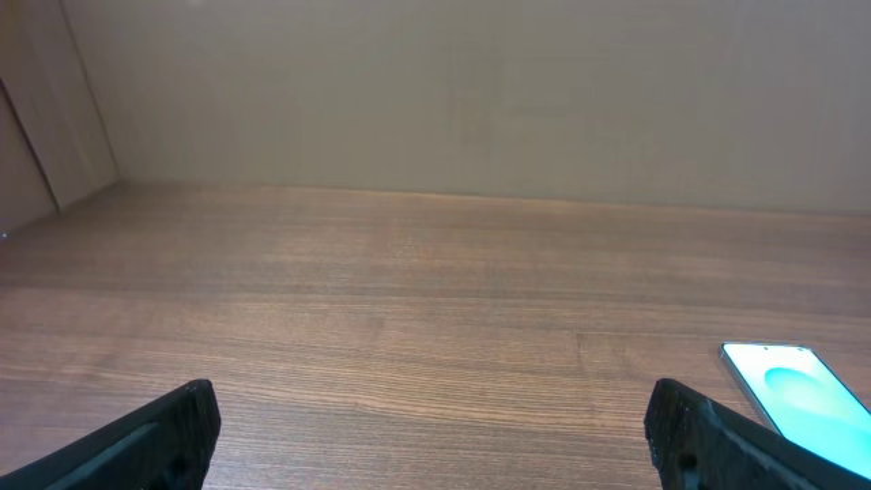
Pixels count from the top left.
The lateral correction needed for the phone at (794, 388) is to the right.
In this image, the depth of the phone at (794, 388) is roughly 31.6 centimeters.
